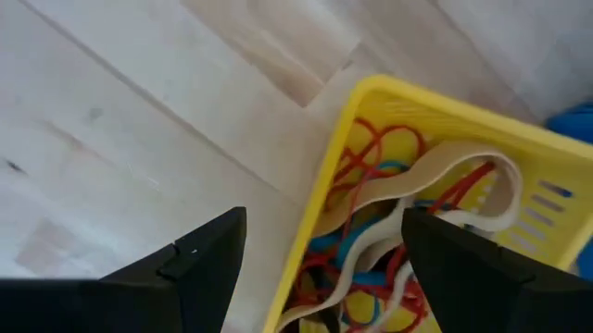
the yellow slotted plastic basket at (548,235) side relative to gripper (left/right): Right
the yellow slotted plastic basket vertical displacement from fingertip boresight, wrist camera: Down 0.018 meters
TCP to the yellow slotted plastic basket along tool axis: 0.017 meters
